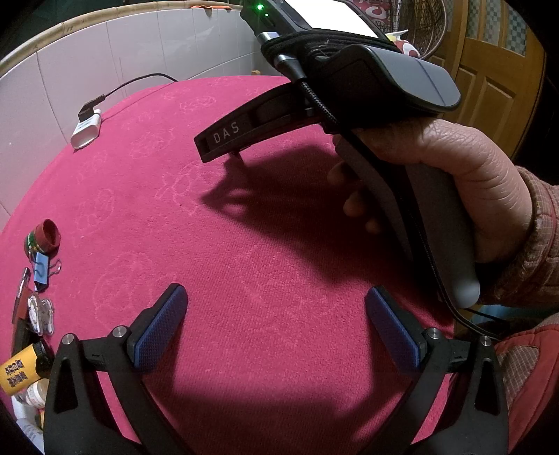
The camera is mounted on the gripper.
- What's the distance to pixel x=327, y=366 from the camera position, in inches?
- Approx. 3.5 inches
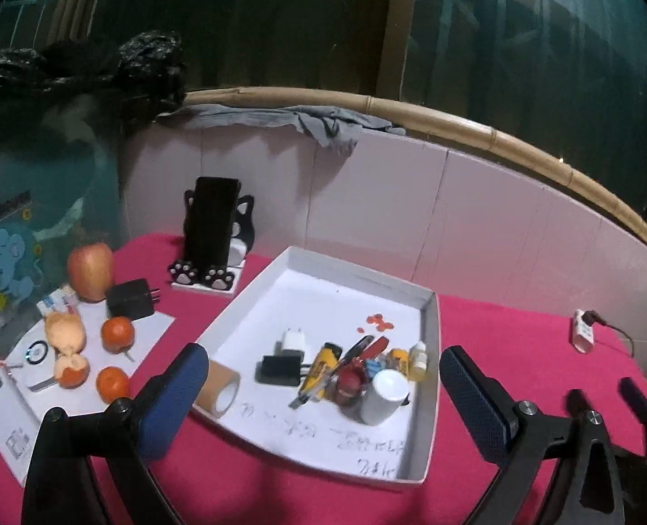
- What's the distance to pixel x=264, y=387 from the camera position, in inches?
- Approx. 10.6 inches
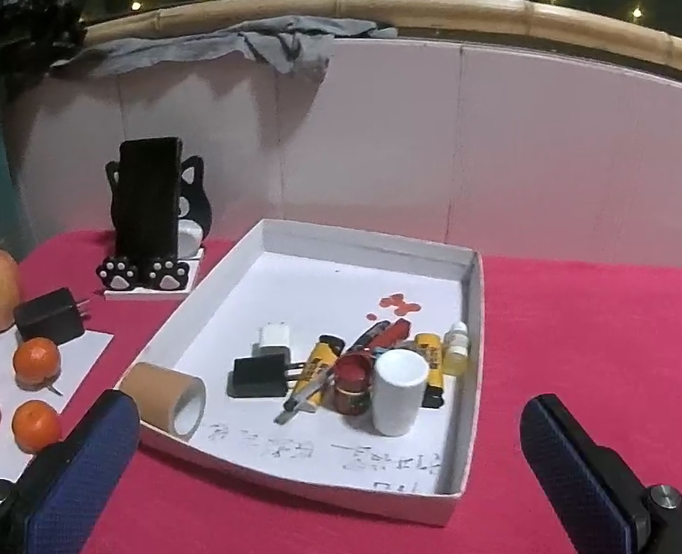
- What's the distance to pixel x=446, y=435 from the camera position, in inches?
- Approx. 12.7 inches
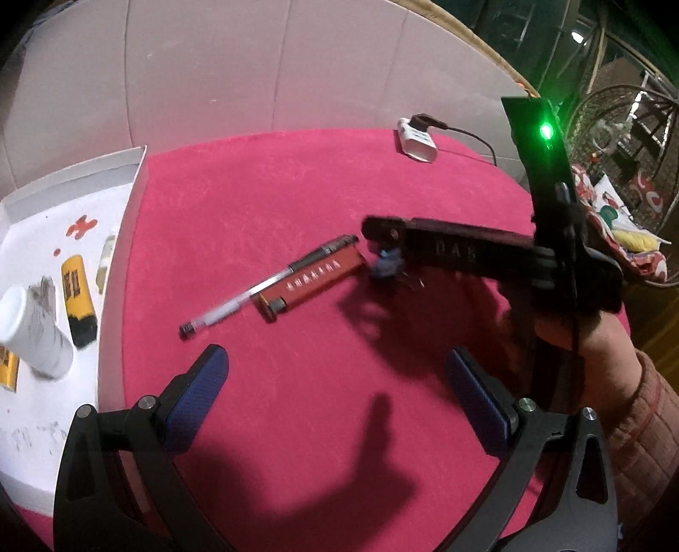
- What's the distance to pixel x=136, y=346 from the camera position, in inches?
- Approx. 4.7 inches
